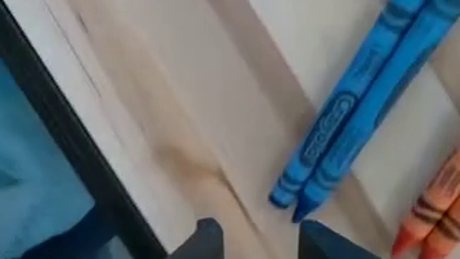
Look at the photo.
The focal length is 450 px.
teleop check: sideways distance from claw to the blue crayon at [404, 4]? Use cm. right 4 centimetres
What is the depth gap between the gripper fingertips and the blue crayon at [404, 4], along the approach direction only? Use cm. 3 centimetres
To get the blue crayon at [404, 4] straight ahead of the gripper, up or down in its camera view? up
